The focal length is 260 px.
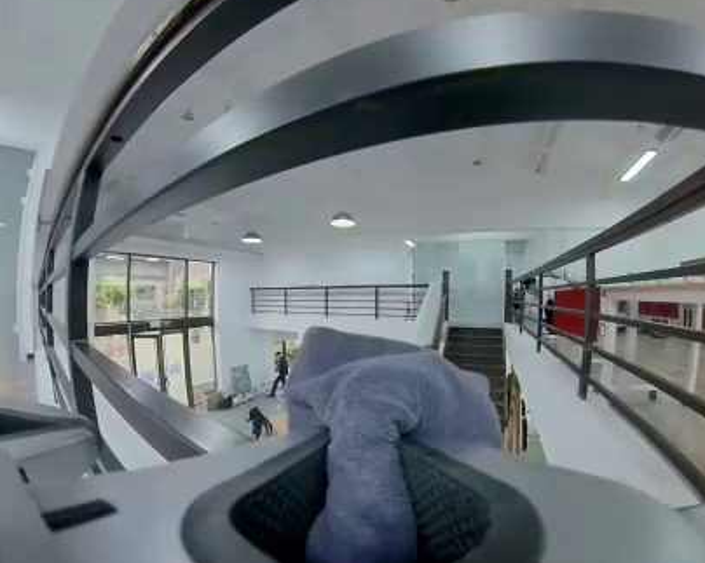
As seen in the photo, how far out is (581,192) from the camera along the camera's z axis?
478.1 cm

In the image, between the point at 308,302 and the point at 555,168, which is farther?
the point at 308,302

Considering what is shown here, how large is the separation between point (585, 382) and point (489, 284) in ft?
22.117

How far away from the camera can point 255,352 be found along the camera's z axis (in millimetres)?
9347

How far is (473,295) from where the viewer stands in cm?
752.5

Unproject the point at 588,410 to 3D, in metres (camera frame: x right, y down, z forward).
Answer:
(1.355, 0.713, 1.088)

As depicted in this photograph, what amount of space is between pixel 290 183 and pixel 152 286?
502.9 cm

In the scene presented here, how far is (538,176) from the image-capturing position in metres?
5.264

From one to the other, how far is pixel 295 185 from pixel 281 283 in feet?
11.258

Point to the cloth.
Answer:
(390, 401)

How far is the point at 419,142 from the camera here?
16.449 ft

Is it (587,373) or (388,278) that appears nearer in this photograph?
(587,373)

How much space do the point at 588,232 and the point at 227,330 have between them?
10654mm

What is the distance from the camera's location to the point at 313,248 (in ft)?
27.587

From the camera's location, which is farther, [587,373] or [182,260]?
[182,260]

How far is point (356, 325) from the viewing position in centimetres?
723.2

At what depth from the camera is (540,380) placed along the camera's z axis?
206.2cm

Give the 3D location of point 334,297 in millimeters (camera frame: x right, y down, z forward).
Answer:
(-550, 465, 7856)
